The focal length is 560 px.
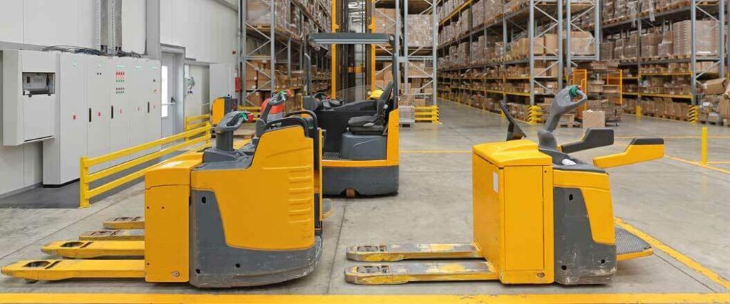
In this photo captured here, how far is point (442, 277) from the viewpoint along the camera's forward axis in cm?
369

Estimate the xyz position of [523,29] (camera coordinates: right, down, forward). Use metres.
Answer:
(5.41, -4.19, 19.09)

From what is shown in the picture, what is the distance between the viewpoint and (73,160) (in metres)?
7.35

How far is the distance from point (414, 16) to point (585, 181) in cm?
1493

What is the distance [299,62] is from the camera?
24062 millimetres

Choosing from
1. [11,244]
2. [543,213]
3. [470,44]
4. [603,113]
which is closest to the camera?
[543,213]

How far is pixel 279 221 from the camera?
3443 millimetres

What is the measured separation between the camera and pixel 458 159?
9.75 m

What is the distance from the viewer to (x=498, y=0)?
1853cm

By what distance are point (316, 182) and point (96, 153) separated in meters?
4.74

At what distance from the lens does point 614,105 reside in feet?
52.4

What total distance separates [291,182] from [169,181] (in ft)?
2.41

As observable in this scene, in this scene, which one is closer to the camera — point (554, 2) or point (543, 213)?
point (543, 213)

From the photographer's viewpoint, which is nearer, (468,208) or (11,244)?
(11,244)

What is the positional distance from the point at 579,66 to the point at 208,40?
1037cm

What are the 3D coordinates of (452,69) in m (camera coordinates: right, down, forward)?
(4.41, -4.17, 28.22)

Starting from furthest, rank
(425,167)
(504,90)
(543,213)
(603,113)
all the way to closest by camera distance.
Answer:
(504,90) > (603,113) > (425,167) > (543,213)

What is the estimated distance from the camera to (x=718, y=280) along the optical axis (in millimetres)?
3787

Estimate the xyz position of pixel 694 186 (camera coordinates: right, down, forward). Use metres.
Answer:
(4.24, 0.44, 7.20)

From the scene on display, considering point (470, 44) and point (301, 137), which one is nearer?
point (301, 137)

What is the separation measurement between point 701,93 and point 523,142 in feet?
49.1

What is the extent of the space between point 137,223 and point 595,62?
541 inches

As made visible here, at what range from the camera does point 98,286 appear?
365 cm
